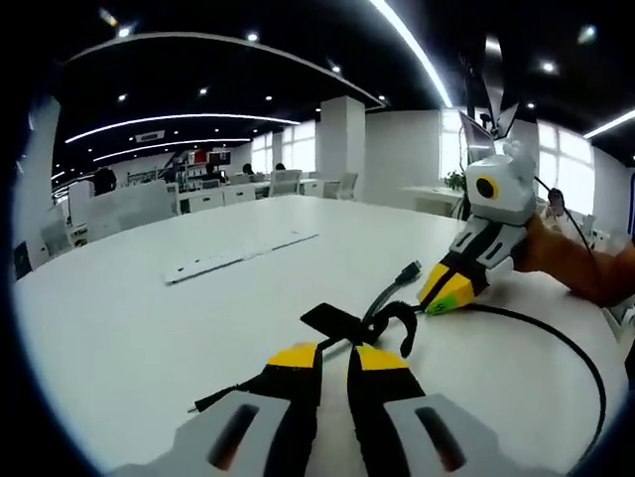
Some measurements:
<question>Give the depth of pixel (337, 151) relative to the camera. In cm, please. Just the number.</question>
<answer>417.8</answer>
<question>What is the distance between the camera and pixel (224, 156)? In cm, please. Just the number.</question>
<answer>444.6</answer>
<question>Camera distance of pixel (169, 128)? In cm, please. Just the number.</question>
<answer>383.0</answer>
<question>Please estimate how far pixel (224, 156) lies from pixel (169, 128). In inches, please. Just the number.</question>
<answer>86.7</answer>
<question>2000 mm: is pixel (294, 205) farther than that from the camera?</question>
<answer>No</answer>
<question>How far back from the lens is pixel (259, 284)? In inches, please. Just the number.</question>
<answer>9.3</answer>
